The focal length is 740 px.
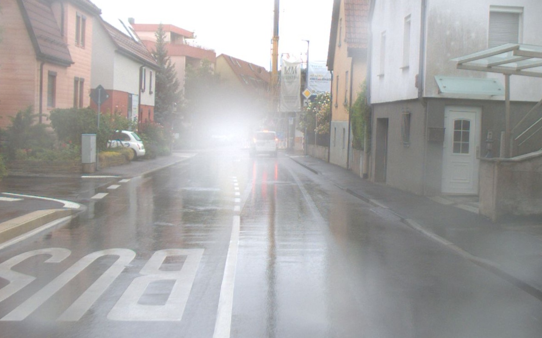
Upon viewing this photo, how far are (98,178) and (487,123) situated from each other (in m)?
13.4

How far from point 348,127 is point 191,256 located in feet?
78.2

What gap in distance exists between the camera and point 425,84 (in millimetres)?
17690

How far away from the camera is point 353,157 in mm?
31781

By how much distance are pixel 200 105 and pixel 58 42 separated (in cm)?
4376

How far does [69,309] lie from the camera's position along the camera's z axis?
255 inches

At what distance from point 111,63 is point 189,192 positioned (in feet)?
102

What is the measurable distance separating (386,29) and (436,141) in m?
6.31

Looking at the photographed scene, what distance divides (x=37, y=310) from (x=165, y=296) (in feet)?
3.71

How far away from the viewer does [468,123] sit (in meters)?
17.9

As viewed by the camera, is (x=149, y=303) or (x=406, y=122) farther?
(x=406, y=122)

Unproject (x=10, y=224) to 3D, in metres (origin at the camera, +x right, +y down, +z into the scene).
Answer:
(-3.78, 0.76, 11.03)

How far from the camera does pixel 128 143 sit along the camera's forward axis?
133ft

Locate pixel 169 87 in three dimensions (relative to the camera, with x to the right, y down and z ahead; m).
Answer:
(-10.14, -7.84, 74.41)

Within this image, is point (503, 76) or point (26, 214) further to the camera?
point (503, 76)

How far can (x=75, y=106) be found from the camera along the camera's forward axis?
3405 centimetres

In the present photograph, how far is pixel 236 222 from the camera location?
13.0 metres

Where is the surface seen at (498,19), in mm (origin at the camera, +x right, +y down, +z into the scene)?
(5602, -3527, 17793)

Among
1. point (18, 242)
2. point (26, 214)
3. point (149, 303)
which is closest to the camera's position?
point (149, 303)

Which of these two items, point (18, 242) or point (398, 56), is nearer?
point (18, 242)

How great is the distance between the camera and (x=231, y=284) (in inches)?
300

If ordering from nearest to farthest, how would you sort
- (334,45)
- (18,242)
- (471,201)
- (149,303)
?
(149,303), (18,242), (471,201), (334,45)

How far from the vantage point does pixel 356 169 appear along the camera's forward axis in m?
29.5
